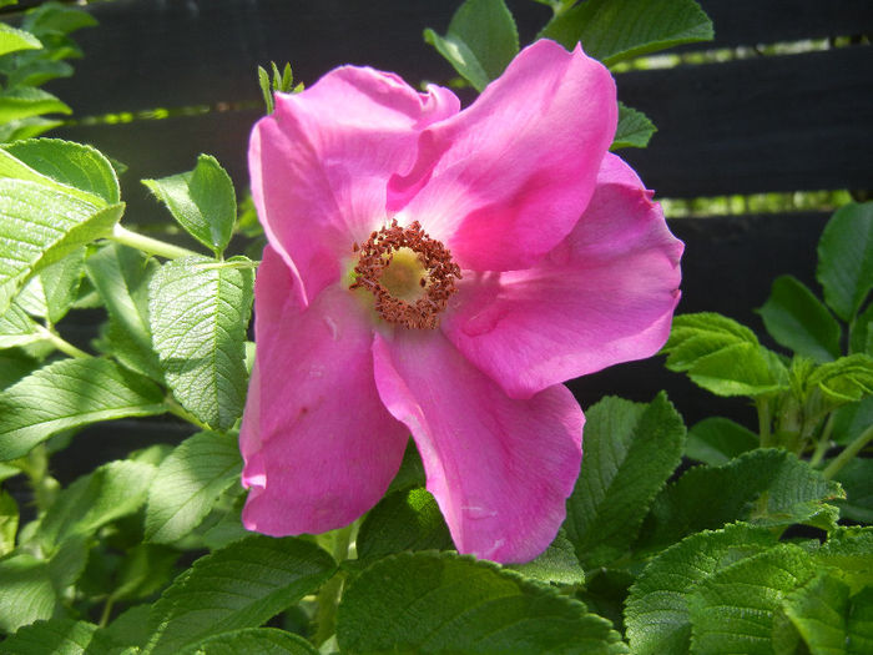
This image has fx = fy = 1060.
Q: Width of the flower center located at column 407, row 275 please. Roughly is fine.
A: 2 cm
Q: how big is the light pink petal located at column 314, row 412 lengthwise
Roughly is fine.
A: 4 cm
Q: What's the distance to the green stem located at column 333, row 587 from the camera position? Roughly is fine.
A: 19 cm
